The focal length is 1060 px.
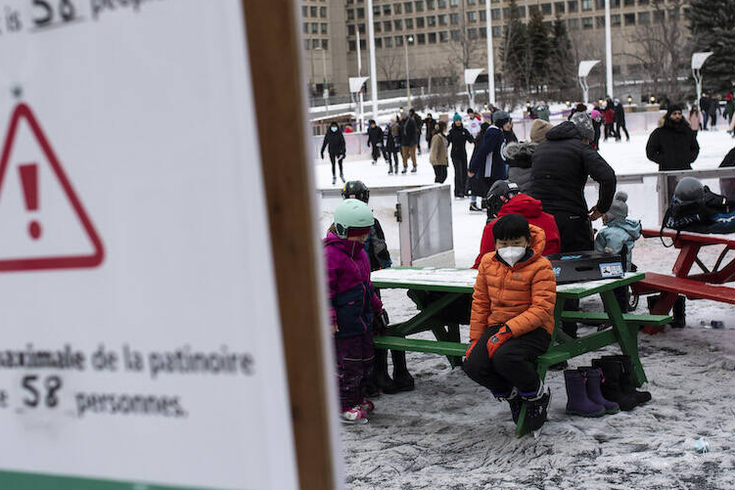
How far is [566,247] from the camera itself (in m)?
8.24

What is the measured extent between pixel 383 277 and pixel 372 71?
1433 inches

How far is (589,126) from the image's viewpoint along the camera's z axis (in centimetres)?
920

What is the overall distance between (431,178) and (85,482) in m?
24.7

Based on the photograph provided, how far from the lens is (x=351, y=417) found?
6.73 meters

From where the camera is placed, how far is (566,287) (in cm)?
690

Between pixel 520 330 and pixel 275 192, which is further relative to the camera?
pixel 520 330

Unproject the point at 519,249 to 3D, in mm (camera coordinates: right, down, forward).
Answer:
(852, 27, 5972)

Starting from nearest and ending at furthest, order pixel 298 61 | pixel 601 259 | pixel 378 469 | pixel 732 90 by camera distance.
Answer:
1. pixel 298 61
2. pixel 378 469
3. pixel 601 259
4. pixel 732 90

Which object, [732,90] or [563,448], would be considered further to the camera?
[732,90]

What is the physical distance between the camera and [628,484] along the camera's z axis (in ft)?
17.4

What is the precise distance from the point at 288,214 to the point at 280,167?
6 centimetres

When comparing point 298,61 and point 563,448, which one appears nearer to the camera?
point 298,61

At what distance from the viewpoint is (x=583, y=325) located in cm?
895

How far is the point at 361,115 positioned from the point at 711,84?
26.5 m

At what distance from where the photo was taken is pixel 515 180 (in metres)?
9.75

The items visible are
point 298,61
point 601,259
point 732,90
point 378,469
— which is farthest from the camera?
point 732,90

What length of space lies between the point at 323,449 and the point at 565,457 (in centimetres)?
468

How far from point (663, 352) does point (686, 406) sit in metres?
1.45

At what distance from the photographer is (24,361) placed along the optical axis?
1.51m

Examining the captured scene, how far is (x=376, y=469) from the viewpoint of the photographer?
228 inches

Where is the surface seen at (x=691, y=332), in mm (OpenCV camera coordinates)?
(2605, 699, 8614)

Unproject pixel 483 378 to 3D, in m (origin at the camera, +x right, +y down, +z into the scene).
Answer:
(0.66, 0.76, 6.08)
